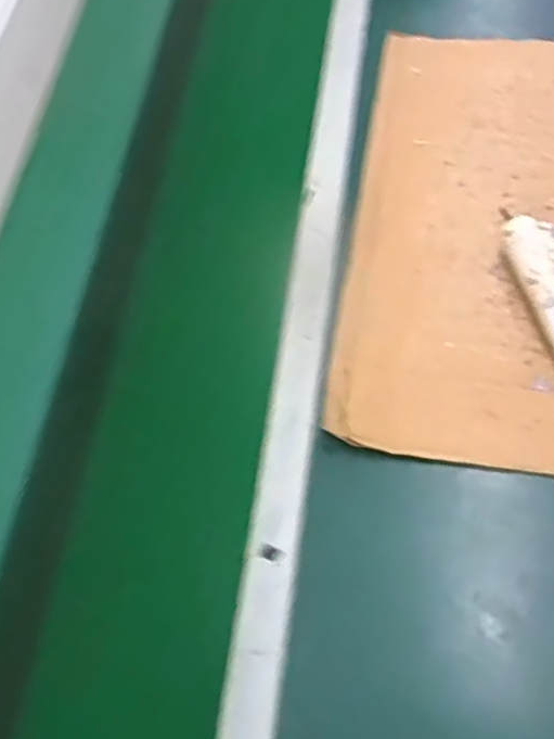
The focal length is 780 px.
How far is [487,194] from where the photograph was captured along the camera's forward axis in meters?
0.774

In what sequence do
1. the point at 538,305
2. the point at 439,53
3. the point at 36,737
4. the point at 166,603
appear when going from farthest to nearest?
1. the point at 439,53
2. the point at 166,603
3. the point at 538,305
4. the point at 36,737

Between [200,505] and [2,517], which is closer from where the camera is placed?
[2,517]

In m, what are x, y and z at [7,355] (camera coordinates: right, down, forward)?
(-0.267, -0.017, 0.796)

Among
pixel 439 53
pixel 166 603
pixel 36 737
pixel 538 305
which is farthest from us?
pixel 439 53

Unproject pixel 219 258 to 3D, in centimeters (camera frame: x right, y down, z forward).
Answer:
(-9.0, -18.1, 124.9)

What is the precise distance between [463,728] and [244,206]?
0.851 m

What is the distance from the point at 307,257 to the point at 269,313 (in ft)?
1.490

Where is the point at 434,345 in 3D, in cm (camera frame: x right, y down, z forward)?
(14.7, -2.3, 71.4)

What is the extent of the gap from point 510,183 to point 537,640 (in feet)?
1.428

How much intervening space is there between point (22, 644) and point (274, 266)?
0.757 meters

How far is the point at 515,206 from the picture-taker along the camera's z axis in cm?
76.4

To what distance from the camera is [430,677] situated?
27.52 inches

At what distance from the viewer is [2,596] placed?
0.675 metres

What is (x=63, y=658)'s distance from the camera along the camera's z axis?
0.665m

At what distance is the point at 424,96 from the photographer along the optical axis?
83.2 cm

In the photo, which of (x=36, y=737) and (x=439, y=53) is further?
(x=439, y=53)

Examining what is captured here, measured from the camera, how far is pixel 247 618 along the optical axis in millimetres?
661

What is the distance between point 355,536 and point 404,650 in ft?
0.354

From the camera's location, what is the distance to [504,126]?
31.88 inches

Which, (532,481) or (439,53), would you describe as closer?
(532,481)

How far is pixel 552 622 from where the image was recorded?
1.999ft

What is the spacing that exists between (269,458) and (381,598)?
0.515 ft
